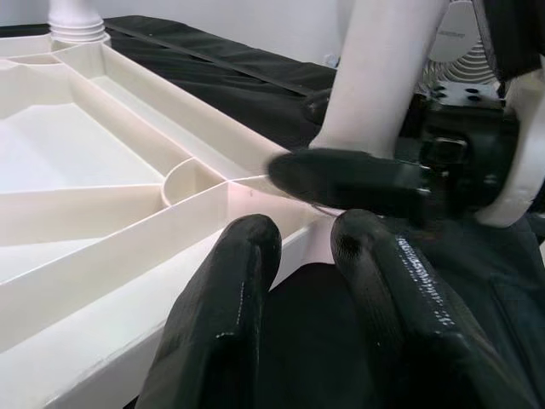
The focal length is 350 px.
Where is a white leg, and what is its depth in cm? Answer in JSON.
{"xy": [390, 36], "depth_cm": 14.8}
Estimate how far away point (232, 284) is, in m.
0.06
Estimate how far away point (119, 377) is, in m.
0.11
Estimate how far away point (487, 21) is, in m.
0.13
